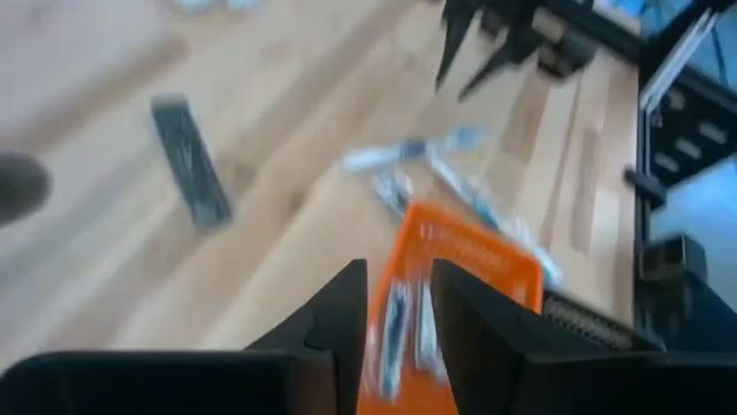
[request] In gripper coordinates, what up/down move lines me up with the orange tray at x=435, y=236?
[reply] 6.5 cm down
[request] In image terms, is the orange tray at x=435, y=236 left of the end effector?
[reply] No
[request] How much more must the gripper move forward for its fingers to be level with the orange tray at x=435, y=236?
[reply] Around 17.6 cm
